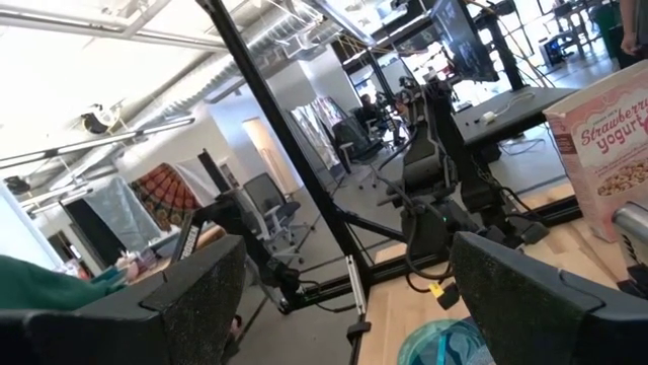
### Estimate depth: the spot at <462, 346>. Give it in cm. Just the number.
56.8

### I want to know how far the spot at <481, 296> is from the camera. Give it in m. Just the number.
0.092

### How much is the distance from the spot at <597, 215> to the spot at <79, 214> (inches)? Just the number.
137.5

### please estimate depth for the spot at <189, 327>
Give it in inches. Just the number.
2.8

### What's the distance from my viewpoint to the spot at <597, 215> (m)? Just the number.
0.606

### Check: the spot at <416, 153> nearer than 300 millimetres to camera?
No.

